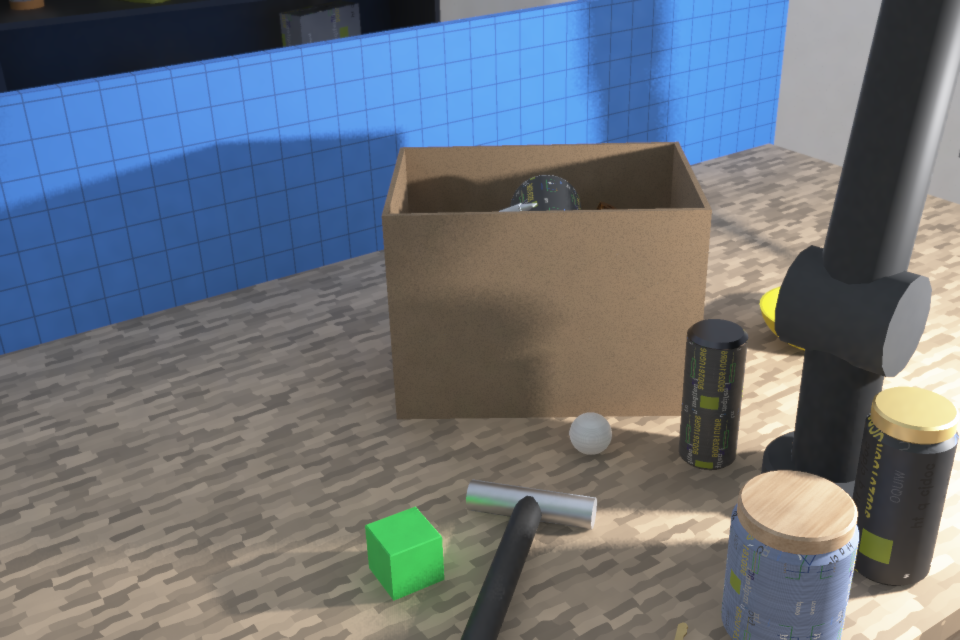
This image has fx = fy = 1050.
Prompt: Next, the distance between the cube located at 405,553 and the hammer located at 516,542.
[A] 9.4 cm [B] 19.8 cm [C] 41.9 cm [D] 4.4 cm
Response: A

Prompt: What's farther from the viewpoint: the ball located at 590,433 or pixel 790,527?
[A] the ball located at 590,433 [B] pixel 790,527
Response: A

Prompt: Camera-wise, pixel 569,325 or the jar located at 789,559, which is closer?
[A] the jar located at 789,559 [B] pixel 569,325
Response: A

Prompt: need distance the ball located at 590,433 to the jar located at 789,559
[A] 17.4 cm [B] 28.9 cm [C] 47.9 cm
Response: B

